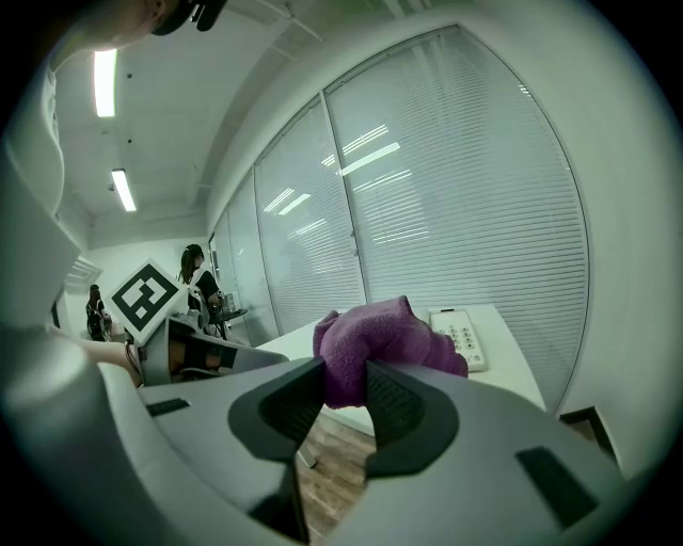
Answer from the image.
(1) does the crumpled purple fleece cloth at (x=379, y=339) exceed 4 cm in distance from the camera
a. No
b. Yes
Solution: b.
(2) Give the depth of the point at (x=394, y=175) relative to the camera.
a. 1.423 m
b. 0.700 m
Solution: b.
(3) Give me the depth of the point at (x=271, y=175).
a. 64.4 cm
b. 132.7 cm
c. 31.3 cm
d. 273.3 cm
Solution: b.
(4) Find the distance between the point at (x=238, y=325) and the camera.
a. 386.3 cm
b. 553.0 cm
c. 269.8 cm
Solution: c.
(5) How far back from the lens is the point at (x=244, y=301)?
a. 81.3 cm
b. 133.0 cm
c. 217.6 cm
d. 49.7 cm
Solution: c.
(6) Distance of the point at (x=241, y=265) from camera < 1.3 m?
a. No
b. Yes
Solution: a.
